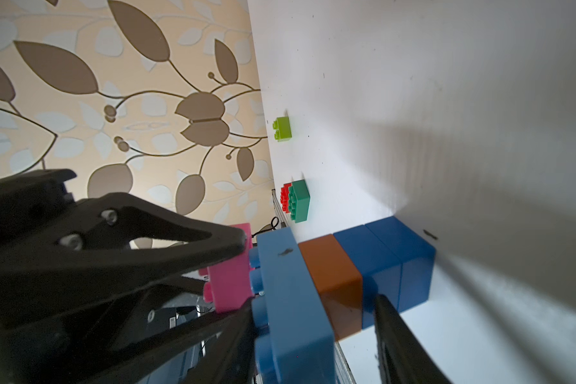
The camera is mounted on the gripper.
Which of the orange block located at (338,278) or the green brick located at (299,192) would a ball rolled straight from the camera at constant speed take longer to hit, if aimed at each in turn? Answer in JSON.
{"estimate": "the green brick"}
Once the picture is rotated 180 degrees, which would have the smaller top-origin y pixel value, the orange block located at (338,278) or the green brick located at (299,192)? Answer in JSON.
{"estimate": "the orange block"}
